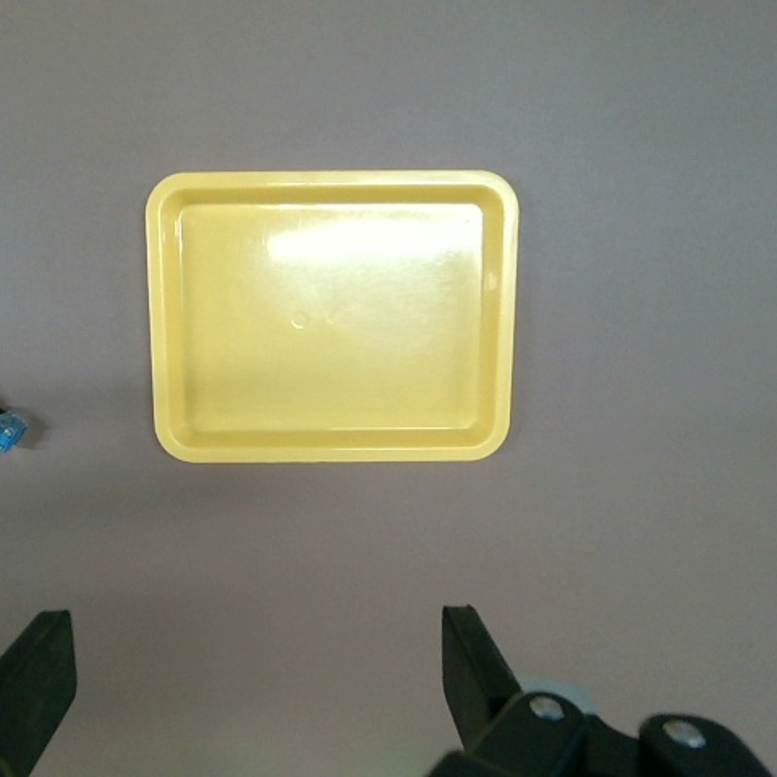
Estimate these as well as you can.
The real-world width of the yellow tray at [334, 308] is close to 332 mm.
